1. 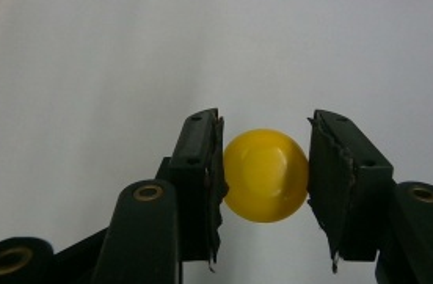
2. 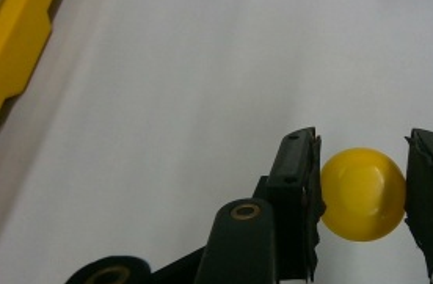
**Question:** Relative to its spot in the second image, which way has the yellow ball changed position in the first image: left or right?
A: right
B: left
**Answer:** B

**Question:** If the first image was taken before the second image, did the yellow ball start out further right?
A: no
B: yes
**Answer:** A

